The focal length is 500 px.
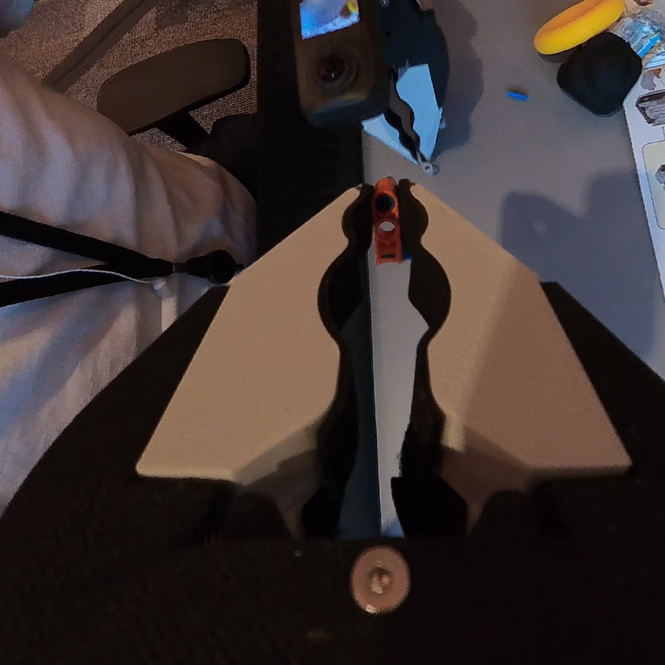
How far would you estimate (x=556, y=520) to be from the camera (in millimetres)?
63

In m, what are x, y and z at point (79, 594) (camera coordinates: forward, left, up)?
(0.063, 0.026, -0.026)

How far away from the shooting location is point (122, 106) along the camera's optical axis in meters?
0.654

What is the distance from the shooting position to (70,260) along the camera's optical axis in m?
0.369

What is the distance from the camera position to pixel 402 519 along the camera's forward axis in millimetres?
406

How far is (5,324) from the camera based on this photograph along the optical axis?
34.3cm

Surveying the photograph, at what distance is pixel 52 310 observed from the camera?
14.27 inches

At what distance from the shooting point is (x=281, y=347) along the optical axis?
0.086 metres

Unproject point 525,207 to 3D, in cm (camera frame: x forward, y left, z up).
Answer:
(36.5, -15.4, 10.1)

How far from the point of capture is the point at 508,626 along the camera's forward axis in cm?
5.2

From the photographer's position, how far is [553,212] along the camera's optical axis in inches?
14.06
